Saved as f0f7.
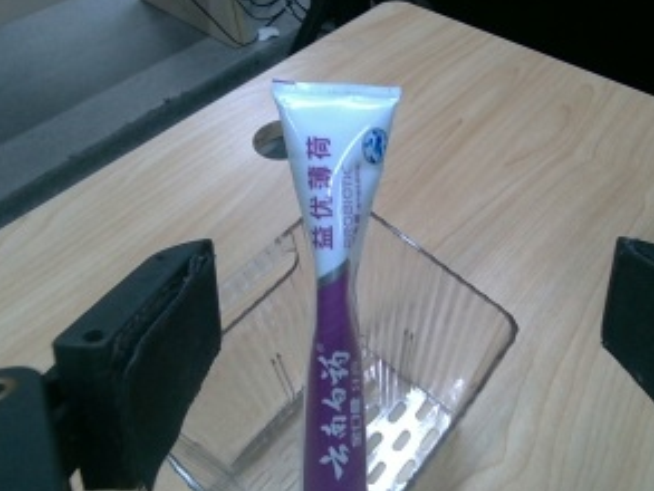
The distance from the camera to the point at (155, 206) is 14.2 inches.
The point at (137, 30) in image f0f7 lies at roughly 66.4 inches from the camera.
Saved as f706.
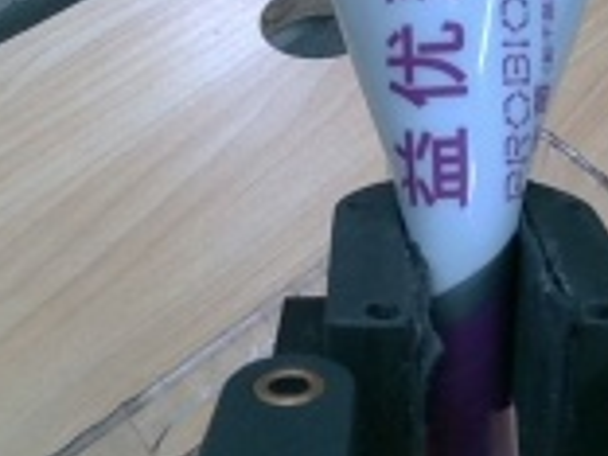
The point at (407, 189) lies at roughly 3.5 inches from the camera.
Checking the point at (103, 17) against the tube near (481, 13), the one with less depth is the tube near (481, 13).
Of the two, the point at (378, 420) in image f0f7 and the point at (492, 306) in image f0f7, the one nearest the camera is the point at (492, 306) in image f0f7.
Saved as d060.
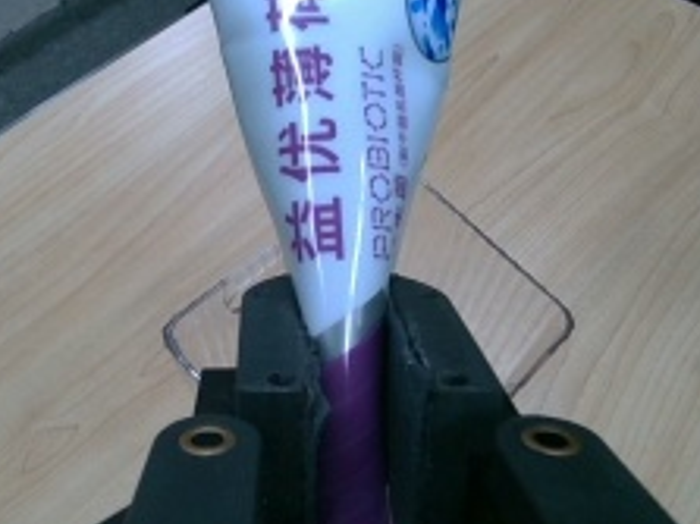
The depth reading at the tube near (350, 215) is 3.6 inches.
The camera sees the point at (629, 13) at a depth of 19.5 inches.
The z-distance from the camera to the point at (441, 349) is 3.3 inches.
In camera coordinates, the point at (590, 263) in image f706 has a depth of 3.3 inches.
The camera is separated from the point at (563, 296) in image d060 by 14.4 inches.
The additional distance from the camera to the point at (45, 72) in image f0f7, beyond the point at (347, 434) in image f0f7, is 54.2 inches.
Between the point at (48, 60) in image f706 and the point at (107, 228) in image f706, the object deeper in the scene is the point at (48, 60) in image f706.
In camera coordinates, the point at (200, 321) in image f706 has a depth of 10.3 inches.
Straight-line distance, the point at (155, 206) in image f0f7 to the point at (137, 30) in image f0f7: 62.7 inches.
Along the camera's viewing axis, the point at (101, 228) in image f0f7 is 13.8 inches out.
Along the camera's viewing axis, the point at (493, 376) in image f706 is 3.6 inches out.
